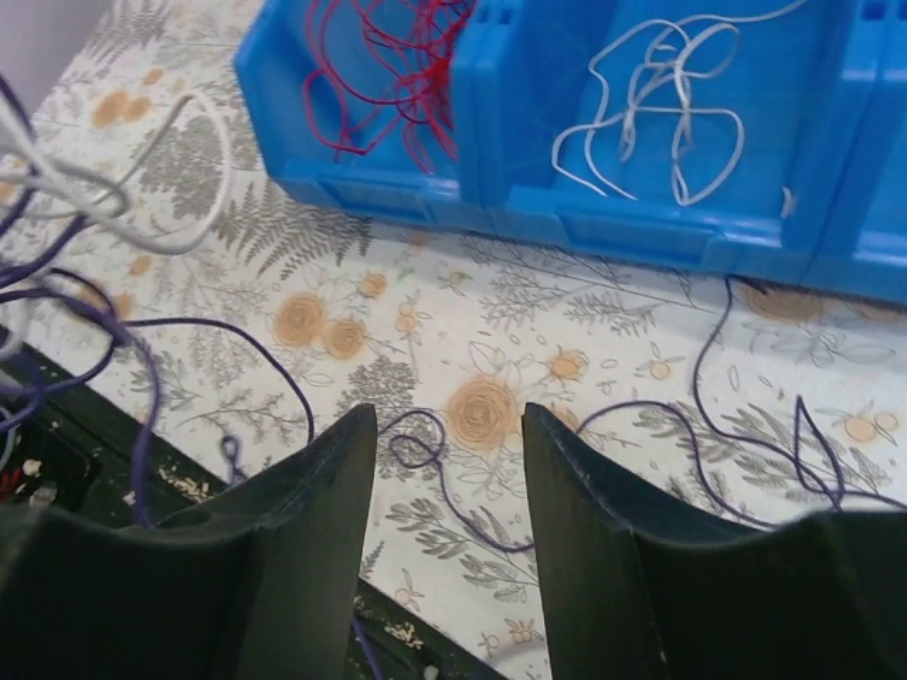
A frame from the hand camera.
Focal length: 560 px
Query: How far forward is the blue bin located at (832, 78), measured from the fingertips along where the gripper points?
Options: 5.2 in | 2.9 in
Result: 5.2 in
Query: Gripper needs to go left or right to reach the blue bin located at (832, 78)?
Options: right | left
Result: right
